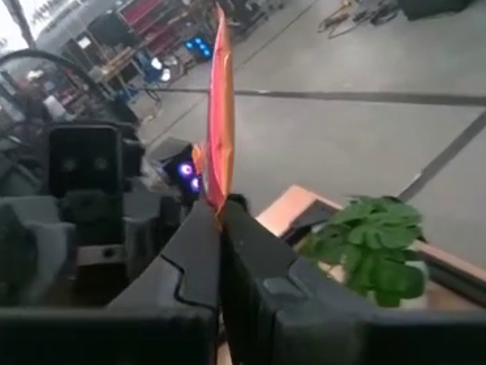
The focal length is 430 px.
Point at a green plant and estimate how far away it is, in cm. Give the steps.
Pixel: (370, 243)
Opposite edges: (334, 215), (426, 278)
Size in pixels = √((426 − 334)² + (278 − 215)²) = 112 px
Physical size ≈ 9.9 cm
Distance = focal length × physical size / size in pixels = 430 × 9.9 / 112 = 38.0 cm
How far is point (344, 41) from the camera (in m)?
3.703
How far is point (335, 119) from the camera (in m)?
2.715
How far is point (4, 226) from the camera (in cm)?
19.5
